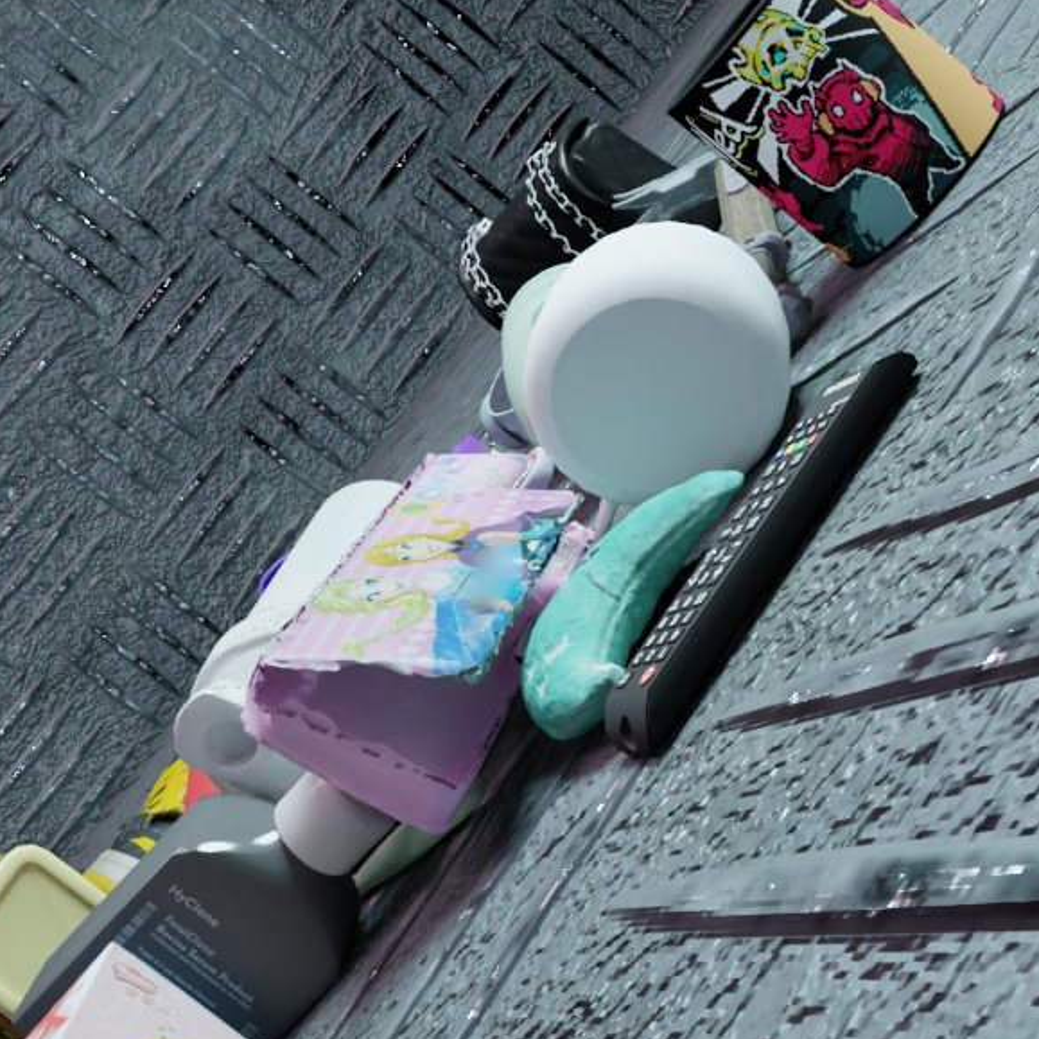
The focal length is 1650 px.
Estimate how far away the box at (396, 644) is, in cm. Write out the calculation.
Edges: (525, 456), (348, 795)
Real size ≈ 14.5 cm
Apparent size = √((525 − 348)² + (795 − 456)²) = 382 px
Depth = focal length × real size / apparent size = 1650 × 14.5 / 382 = 62.6 cm
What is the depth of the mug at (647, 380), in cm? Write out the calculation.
Edges: (503, 364), (792, 364)
Real size ≈ 10.6 cm
Apparent size = 792 − 503 = 289 px
Depth = focal length × real size / apparent size = 1650 × 10.6 / 289 = 60.5 cm
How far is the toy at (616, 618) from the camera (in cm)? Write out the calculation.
Edges: (707, 471), (550, 737)
Real size ≈ 10.3 cm
Apparent size = √((707 − 550)² + (737 − 471)²) = 309 px
Depth = focal length × real size / apparent size = 1650 × 10.3 / 309 = 55.0 cm
